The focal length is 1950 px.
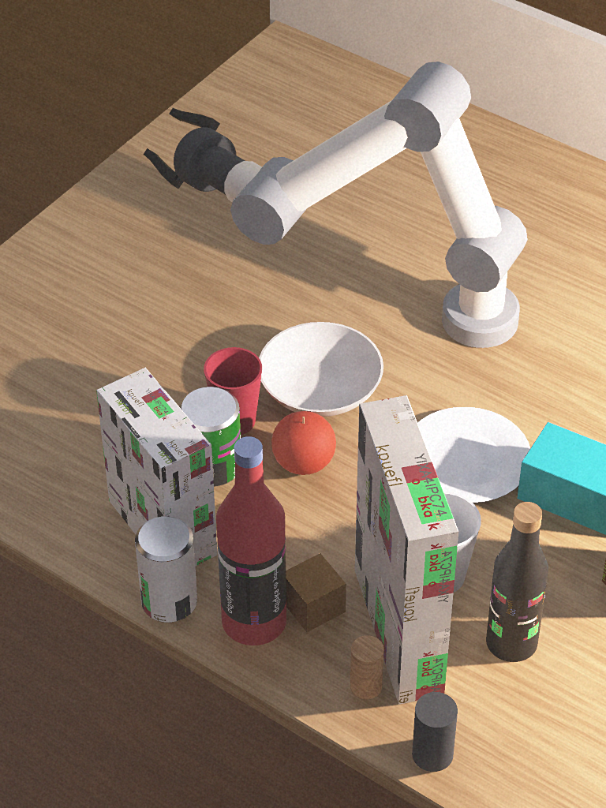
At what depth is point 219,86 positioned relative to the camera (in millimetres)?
2971

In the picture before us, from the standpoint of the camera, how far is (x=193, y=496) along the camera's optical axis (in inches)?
88.32

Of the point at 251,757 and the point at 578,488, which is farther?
the point at 251,757

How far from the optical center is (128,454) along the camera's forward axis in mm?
2257

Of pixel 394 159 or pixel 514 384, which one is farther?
pixel 394 159

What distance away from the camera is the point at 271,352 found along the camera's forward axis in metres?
2.53

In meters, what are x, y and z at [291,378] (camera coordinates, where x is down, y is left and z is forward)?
(-0.033, 0.015, 2.541)

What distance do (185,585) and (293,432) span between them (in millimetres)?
261

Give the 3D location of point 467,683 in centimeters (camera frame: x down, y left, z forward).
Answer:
(31.8, -18.7, 221.7)

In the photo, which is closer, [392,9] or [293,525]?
[293,525]

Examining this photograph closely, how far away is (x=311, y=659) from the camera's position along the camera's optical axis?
2241mm

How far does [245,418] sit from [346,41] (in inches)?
32.37

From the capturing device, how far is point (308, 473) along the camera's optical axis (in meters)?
2.41

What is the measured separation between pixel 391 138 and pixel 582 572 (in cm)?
57.9

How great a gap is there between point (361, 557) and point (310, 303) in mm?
496

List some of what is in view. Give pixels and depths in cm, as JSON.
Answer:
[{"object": "can", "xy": [166, 569], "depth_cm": 220.0}, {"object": "plate", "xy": [474, 451], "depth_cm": 245.4}]

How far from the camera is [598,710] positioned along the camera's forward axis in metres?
2.19

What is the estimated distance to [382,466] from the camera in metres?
2.05
